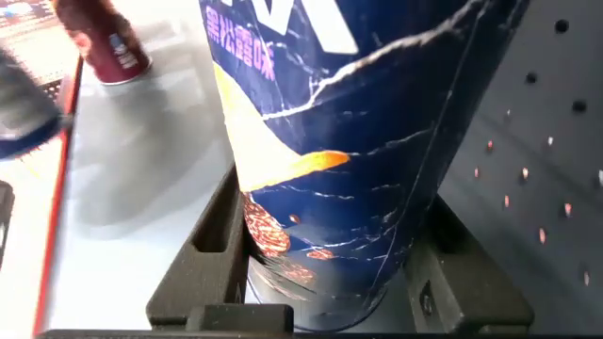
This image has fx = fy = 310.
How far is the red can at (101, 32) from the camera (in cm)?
32.1
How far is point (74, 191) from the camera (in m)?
0.26
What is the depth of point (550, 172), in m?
0.16
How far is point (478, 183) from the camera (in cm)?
21.1
